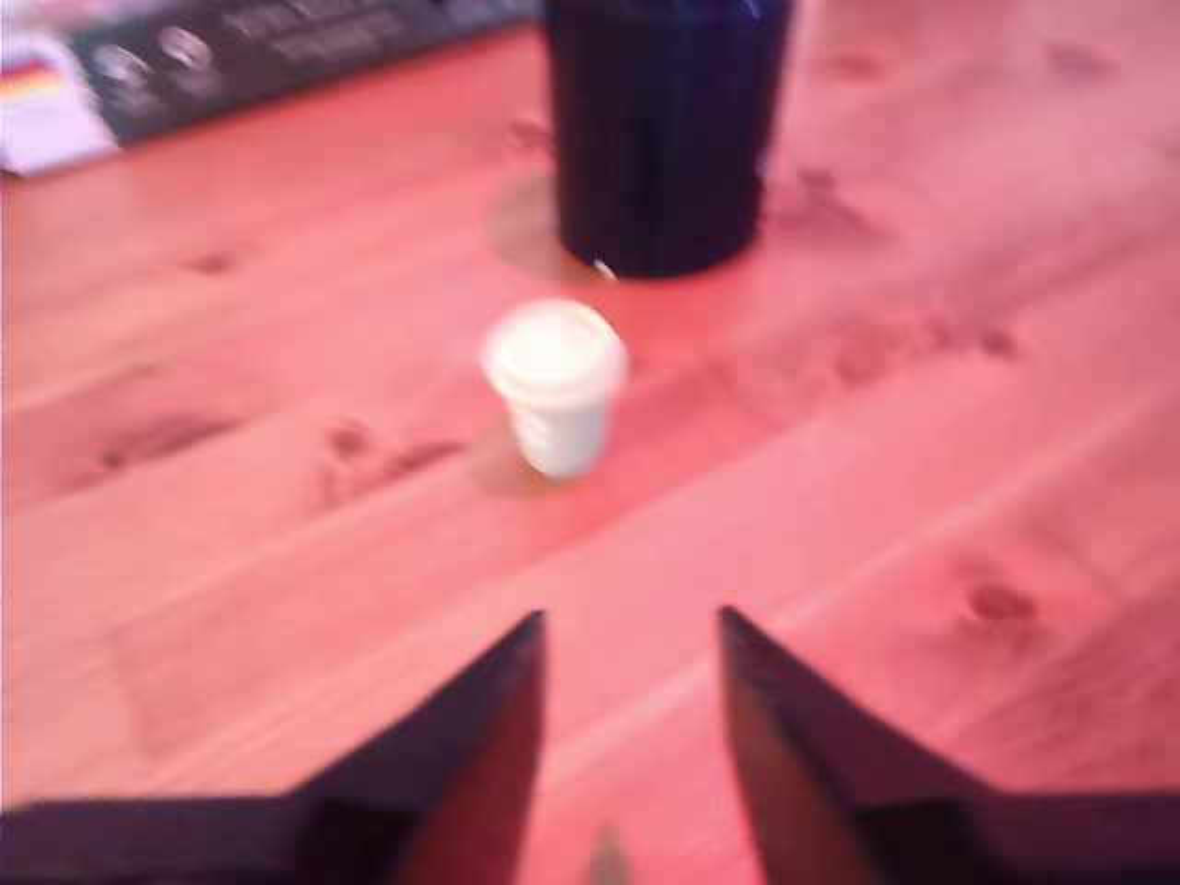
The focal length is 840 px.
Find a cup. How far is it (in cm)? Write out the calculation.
Position in the image: (555, 358)
Edges: (509, 409), (626, 355)
Span in pixels = √((626 - 509)² + (409 - 355)²) = 129 px
Physical span ≈ 3.4 cm
Distance from the camera = focal length × physical span / span in pixels = 840 × 3.4 / 129 = 22.1 cm
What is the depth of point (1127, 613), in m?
0.21
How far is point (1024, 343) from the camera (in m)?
0.28
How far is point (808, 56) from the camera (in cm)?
41.8
